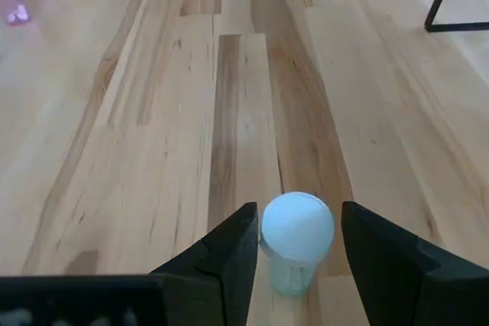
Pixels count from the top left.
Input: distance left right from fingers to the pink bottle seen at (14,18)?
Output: The left-right offset of the pink bottle seen at (14,18) with respect to the end effector is 26.9 cm to the left.
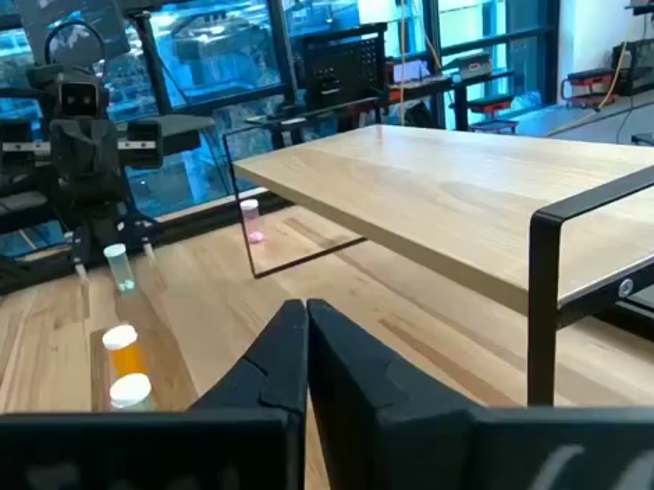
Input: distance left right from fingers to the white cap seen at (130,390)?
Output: The left-right offset of the white cap seen at (130,390) with respect to the end effector is 10.3 cm to the left.
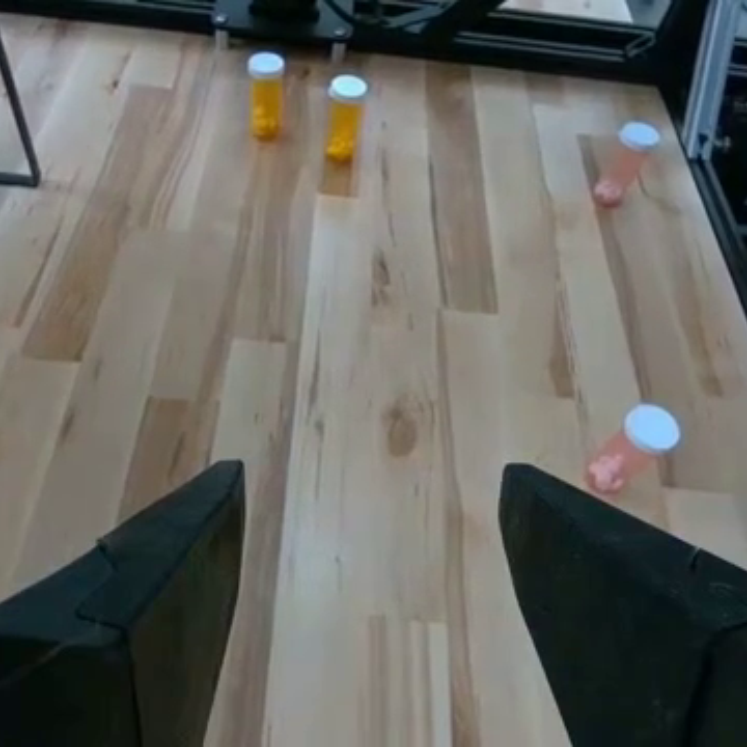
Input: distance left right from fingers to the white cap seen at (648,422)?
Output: The left-right offset of the white cap seen at (648,422) with respect to the end effector is 15.9 cm to the right.
